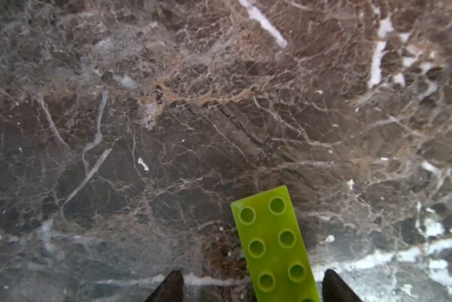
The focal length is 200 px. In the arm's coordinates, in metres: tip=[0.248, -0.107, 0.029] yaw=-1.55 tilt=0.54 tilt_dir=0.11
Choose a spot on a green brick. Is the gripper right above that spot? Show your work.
Green brick: at (265, 215)
Going straight down, the gripper lands at: (249, 274)
Error right in the picture ≈ 0.009 m
Error up in the picture ≈ 0.028 m
Picture right, in the arm's axes = (cos(yaw), sin(yaw)) = (cos(-1.55), sin(-1.55)) = (0.021, -1.000)
Picture up, in the arm's axes = (-sin(yaw), cos(yaw)) = (1.000, 0.021)
Move = error right × picture right + error up × picture up = 0.009 × (0.021, -1.000) + 0.028 × (1.000, 0.021) = (0.028, -0.008) m
Goal = tip + move = (0.248, -0.107) + (0.028, -0.008) = (0.276, -0.115) m
Distance to move = √(0.028² + (-0.008)²) = 0.029 m
Lined up (within 0.02 m)? 0.029 ≥ 0.02, so no
